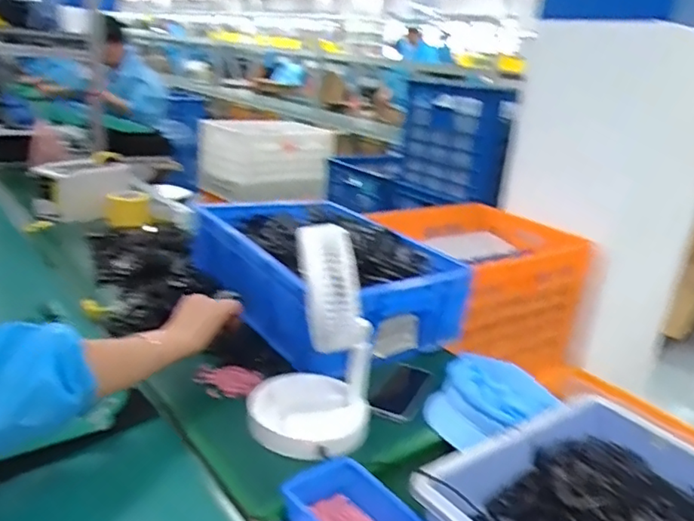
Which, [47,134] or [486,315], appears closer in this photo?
[486,315]

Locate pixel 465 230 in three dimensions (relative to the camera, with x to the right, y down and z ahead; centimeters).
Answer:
(37.4, -9.4, 182.7)

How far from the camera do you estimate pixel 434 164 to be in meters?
2.13

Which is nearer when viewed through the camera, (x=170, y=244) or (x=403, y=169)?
(x=170, y=244)

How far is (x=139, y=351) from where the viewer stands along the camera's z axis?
2.563 feet

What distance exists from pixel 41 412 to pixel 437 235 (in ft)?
4.51

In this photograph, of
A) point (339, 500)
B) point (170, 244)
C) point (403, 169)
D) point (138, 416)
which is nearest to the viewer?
point (339, 500)

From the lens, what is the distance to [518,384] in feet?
3.06

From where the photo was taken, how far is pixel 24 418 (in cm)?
59.4

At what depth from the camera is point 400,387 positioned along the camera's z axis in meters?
1.05

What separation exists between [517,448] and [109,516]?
1.667ft

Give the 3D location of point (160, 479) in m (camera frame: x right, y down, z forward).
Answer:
(-0.236, 0.278, 0.749)

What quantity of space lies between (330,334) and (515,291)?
887 mm

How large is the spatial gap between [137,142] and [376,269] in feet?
6.25

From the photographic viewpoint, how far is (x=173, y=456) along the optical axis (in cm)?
77.5

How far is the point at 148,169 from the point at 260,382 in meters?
1.91

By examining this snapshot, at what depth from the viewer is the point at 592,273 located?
1791 mm

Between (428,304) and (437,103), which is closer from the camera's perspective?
(428,304)

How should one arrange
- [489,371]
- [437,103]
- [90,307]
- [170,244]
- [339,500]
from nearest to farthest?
[339,500]
[489,371]
[90,307]
[170,244]
[437,103]

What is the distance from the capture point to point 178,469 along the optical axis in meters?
0.76

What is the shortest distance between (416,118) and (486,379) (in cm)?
142.9

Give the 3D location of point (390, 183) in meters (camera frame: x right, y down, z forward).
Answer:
(0.176, -0.308, 2.351)

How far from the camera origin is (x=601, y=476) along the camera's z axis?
2.378ft
